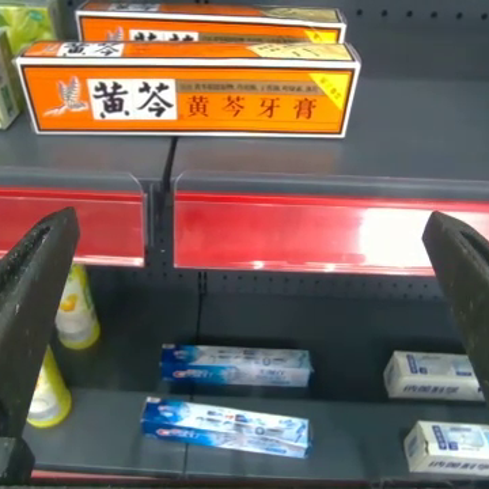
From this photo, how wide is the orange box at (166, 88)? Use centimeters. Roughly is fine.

5cm.

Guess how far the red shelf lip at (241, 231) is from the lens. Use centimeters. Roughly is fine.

24cm.

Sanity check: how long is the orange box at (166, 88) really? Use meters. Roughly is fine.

0.19m.

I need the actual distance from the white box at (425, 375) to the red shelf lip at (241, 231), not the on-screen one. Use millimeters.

461mm.

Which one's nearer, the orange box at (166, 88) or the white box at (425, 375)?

The orange box.

